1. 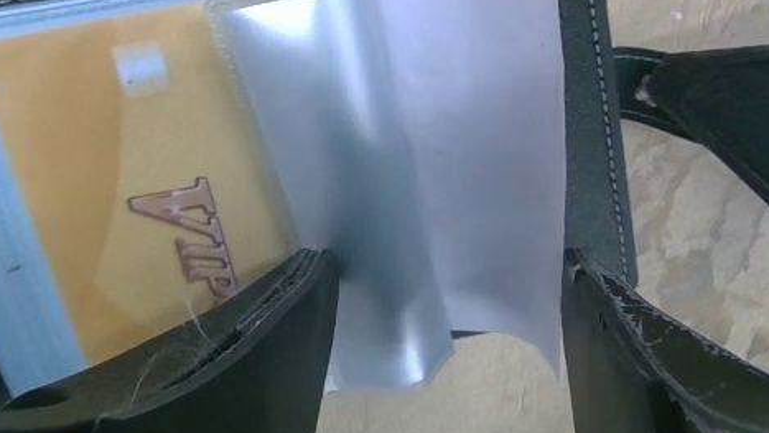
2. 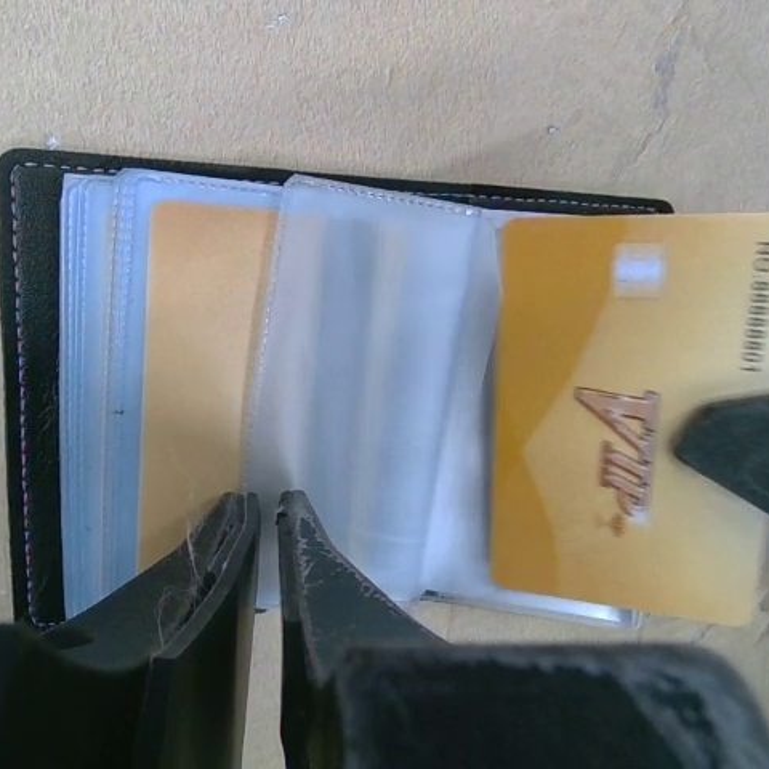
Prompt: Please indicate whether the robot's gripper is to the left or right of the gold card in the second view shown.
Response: left

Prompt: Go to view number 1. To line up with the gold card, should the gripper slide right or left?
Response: left

